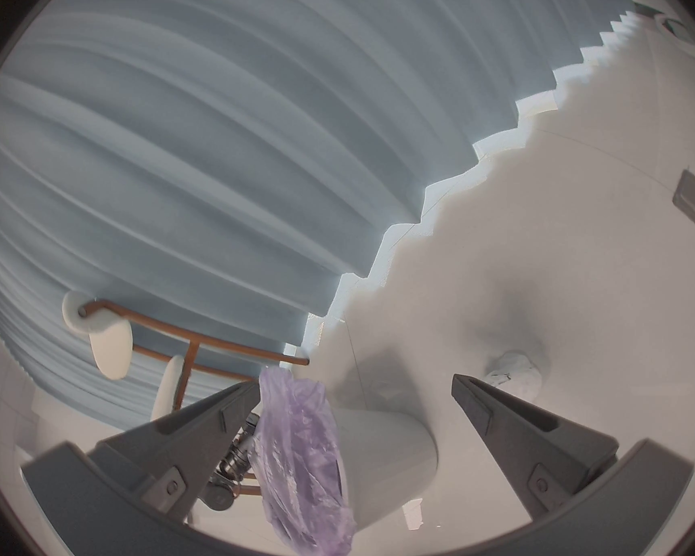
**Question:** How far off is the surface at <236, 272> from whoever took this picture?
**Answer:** Approximately 51.9 cm.

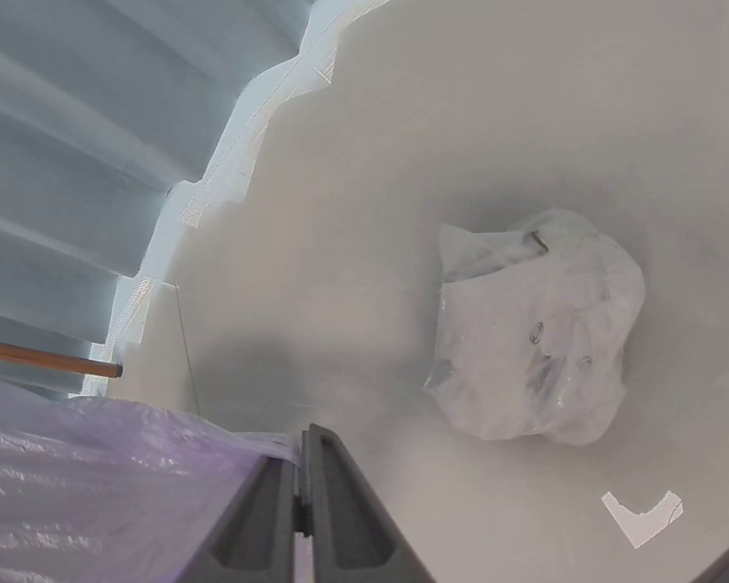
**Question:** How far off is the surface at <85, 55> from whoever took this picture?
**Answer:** Approximately 24.9 cm.

